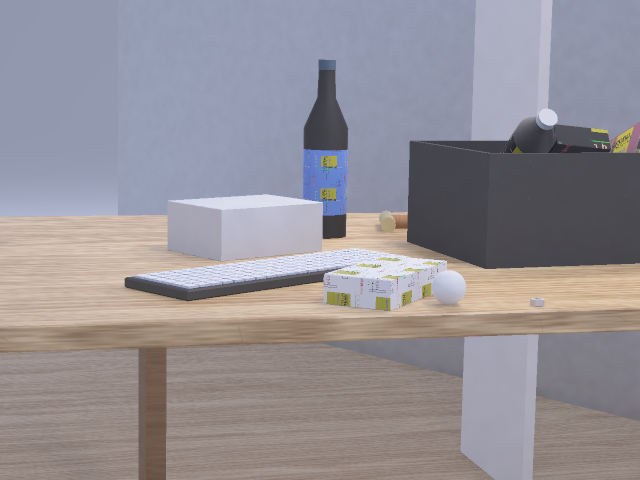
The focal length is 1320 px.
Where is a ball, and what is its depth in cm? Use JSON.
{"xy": [449, 287], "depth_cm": 162.6}
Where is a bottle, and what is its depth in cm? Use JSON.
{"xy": [327, 154], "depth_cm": 222.3}
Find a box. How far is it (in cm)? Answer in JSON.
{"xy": [244, 227], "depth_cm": 198.6}
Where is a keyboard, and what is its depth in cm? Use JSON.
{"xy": [248, 275], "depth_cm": 174.1}
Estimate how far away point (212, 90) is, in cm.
627.1
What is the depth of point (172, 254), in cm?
202.8
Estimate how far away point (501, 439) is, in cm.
390.4
